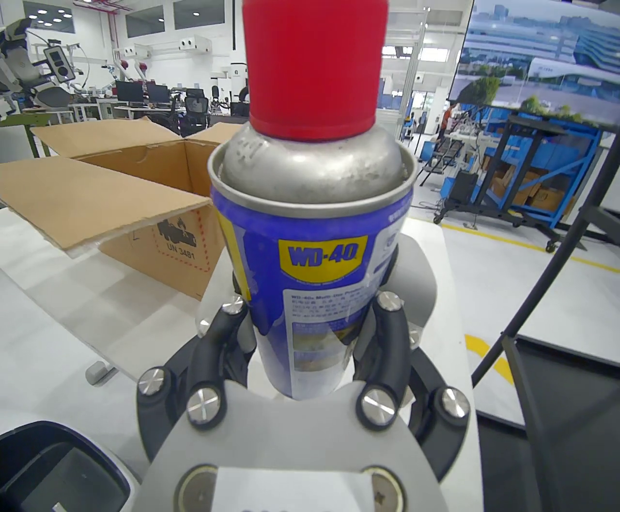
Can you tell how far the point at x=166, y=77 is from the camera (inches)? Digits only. 203.0
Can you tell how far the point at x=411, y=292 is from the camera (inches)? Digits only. 3.4
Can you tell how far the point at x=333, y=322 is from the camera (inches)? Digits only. 3.3
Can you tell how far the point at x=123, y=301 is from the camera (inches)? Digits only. 12.3
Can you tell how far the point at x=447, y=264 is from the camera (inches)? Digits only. 17.5
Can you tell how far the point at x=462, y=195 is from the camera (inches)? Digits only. 88.5
